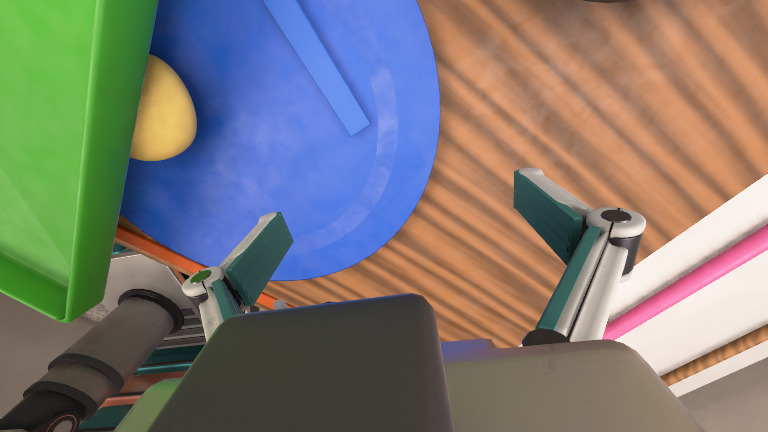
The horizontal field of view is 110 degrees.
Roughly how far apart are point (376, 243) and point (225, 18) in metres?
0.354

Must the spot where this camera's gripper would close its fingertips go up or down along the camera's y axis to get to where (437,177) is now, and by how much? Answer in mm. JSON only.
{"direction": "up", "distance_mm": 53}

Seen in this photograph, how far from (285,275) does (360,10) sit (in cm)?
41.6

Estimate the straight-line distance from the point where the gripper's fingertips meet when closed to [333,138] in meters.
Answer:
0.249

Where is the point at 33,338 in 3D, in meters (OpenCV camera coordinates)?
(-2.003, 0.700, 1.561)

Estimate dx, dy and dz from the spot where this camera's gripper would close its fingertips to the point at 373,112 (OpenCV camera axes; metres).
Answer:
(-0.021, -0.134, 0.193)

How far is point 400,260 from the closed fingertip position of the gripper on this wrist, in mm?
327

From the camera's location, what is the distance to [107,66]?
241mm

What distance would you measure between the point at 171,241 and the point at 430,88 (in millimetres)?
487

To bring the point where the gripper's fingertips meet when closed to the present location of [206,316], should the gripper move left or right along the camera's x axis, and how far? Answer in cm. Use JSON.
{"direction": "left", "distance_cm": 7.8}

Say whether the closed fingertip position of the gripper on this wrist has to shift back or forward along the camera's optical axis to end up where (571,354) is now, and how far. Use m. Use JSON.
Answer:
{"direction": "back", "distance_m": 0.127}

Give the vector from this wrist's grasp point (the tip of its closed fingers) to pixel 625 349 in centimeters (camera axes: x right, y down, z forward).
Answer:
(3.3, 2.6, -12.8)

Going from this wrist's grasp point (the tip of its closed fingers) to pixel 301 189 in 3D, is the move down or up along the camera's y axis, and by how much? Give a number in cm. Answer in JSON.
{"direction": "up", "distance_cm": 3.7}

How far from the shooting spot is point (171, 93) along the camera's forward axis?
1.025 ft

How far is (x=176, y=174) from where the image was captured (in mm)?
423

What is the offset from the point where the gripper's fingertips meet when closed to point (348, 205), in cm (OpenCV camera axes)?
(-6.3, -1.2, 26.1)

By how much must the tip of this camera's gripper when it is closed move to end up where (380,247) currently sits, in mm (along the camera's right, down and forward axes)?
(-12, 57, 282)

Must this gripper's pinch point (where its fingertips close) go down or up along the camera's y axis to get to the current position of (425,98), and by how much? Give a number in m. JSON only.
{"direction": "up", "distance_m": 0.143}

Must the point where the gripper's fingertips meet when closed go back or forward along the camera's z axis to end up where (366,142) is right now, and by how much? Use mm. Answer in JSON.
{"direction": "forward", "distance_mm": 213}

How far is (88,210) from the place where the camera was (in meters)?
0.310
